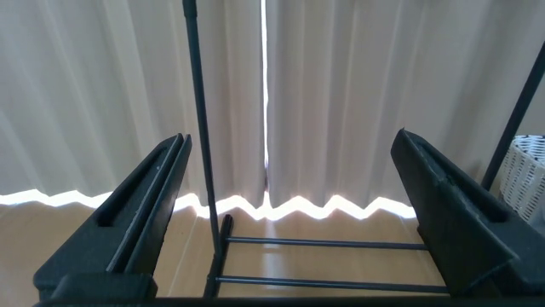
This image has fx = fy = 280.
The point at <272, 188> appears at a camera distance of 107.3 cm.
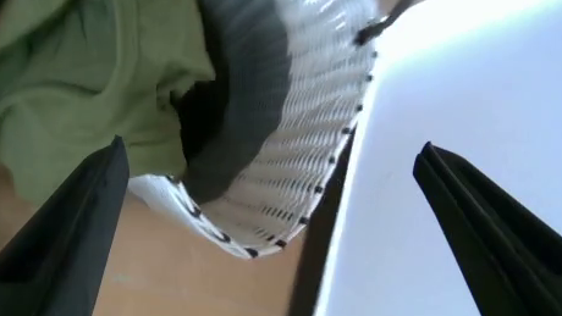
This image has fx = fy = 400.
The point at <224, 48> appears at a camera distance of 61.9 cm.
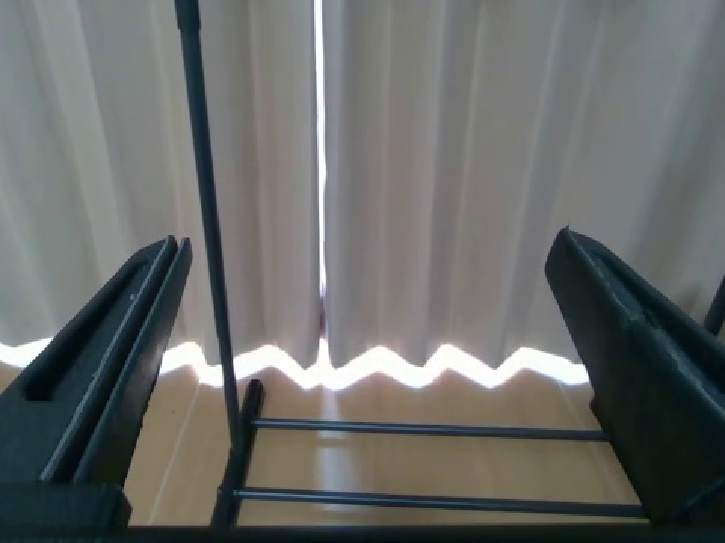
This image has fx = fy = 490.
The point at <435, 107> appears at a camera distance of 84.7 cm.
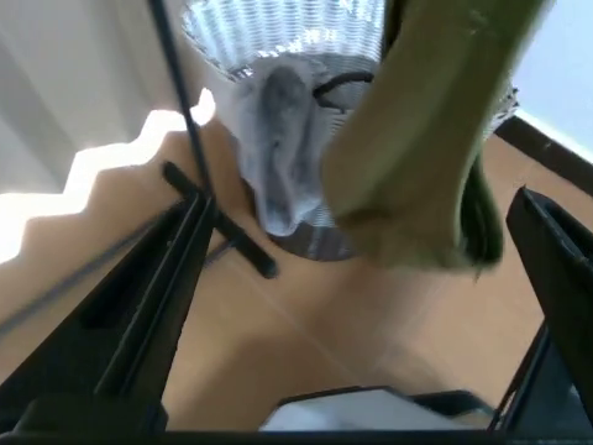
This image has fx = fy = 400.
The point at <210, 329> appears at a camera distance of 81.8 cm.
